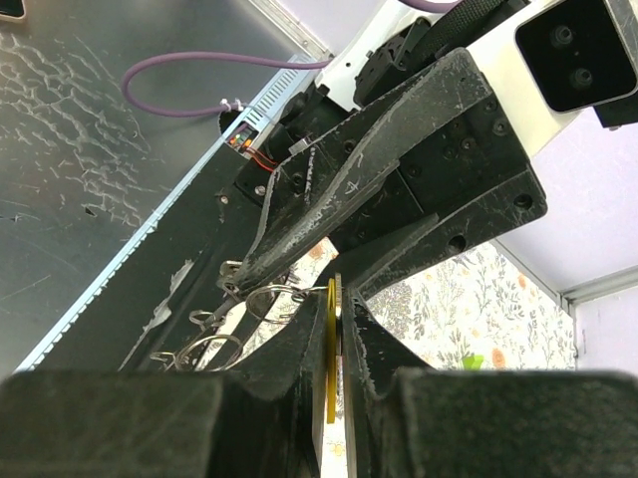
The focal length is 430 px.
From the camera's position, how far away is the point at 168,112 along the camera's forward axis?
0.559 metres

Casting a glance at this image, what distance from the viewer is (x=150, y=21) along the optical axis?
609 mm

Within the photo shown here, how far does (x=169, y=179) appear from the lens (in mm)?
523

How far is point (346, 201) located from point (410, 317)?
53.6 cm

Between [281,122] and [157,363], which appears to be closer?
[157,363]

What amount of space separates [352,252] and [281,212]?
0.037 meters

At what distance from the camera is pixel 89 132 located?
19.28 inches

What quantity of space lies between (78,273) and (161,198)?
0.125 metres

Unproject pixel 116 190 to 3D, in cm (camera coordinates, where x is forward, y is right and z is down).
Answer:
(48.0, -22.1, -5.3)

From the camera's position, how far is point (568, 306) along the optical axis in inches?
39.29

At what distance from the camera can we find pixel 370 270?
0.539 feet

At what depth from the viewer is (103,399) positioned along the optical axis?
0.109 ft

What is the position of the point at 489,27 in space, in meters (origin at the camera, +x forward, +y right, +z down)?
(0.232, 0.094, -0.116)

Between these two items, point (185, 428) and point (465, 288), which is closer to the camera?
point (185, 428)

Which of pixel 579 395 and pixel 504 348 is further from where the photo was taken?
pixel 504 348

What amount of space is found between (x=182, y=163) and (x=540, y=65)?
45.3 centimetres

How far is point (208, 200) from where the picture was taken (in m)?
0.541

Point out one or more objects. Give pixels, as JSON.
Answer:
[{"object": "yellow-tagged key", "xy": [330, 351]}]
